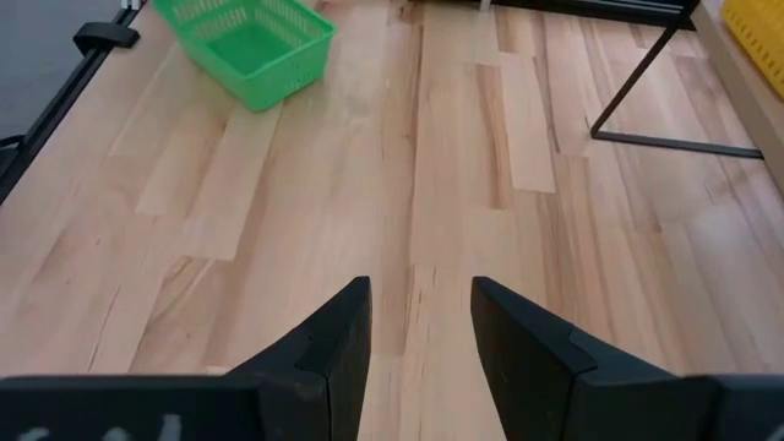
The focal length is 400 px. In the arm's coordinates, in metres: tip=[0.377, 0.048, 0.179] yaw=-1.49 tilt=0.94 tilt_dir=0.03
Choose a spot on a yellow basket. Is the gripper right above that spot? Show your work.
Yellow basket: at (755, 22)
Spot straight below the gripper: (385, 405)
Error right in the picture: about 0.220 m
Error up in the picture: about 0.198 m
Picture right, in the arm's axes = (cos(yaw), sin(yaw)) = (cos(-1.49), sin(-1.49)) = (0.081, -0.997)
Picture up, in the arm's axes = (-sin(yaw), cos(yaw)) = (0.997, 0.081)
Move = error right * picture right + error up * picture up = 0.220 * (0.081, -0.997) + 0.198 * (0.997, 0.081) = (0.215, -0.203) m
Target = tip + move = (0.377, 0.048) + (0.215, -0.203) = (0.592, -0.155) m
Distance to move = sqrt(0.215^2 + (-0.203)^2) = 0.296 m
Lined up (within 0.02 m)? 0.296 >= 0.02, so no
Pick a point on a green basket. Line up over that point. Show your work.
Green basket: at (257, 42)
Spot straight below the gripper: (385, 405)
Error right in the picture: about -0.150 m
Error up in the picture: about 0.373 m
Picture right, in the arm's axes = (cos(yaw), sin(yaw)) = (cos(-1.49), sin(-1.49)) = (0.081, -0.997)
Picture up, in the arm's axes = (-sin(yaw), cos(yaw)) = (0.997, 0.081)
Move = error right * picture right + error up * picture up = -0.150 * (0.081, -0.997) + 0.373 * (0.997, 0.081) = (0.360, 0.180) m
Target = tip + move = (0.377, 0.048) + (0.360, 0.180) = (0.737, 0.228) m
Distance to move = sqrt(0.360^2 + 0.180^2) = 0.402 m
Lined up before the move (within 0.02 m)? 0.402 >= 0.02, so no
